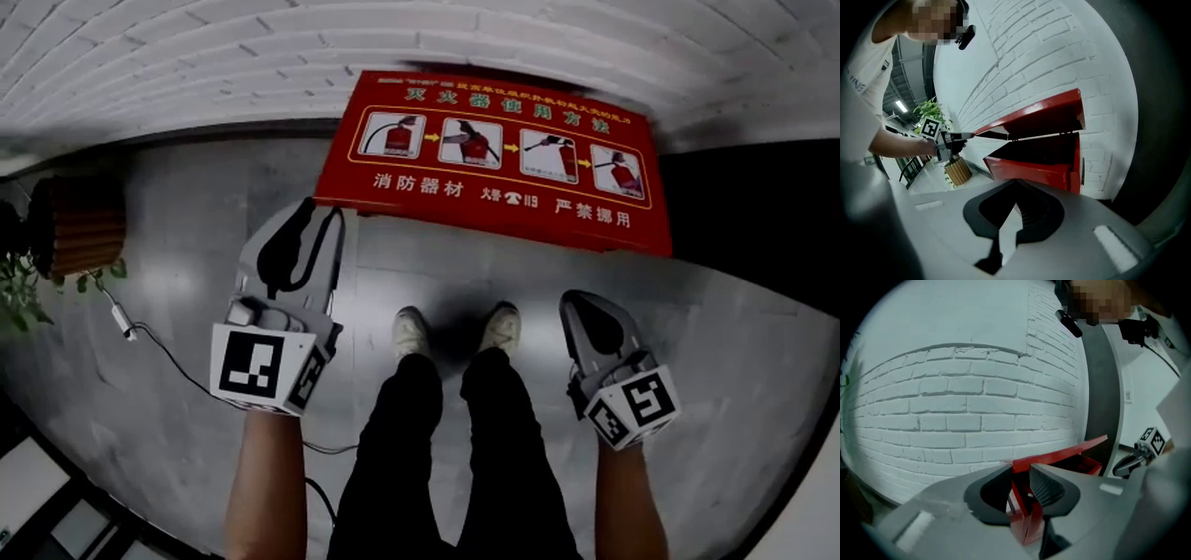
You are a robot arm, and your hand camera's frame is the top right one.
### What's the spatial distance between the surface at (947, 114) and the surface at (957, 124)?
About 0.726 m apart.

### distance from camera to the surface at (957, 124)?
Maybe 1.206 m.

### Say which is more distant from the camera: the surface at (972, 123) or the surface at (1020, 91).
the surface at (972, 123)

